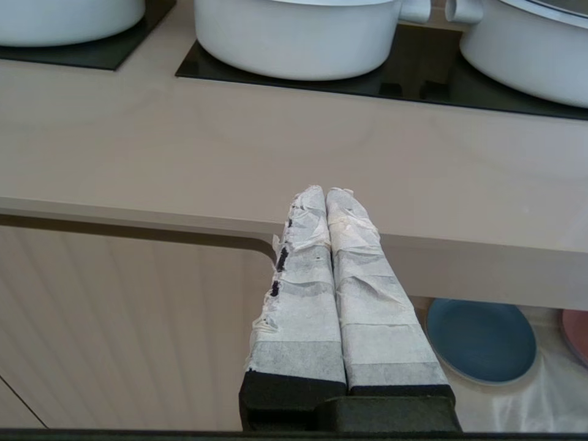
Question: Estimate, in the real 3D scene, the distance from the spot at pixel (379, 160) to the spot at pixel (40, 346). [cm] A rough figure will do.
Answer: 48 centimeters.

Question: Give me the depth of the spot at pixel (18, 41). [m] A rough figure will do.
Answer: 0.55 meters.

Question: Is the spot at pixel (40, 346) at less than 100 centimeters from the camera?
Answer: Yes.

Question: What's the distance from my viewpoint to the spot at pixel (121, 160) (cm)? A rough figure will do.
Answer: 40 centimeters.

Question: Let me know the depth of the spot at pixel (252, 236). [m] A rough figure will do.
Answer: 0.37 meters.

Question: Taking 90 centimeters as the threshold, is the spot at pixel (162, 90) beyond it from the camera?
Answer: No.

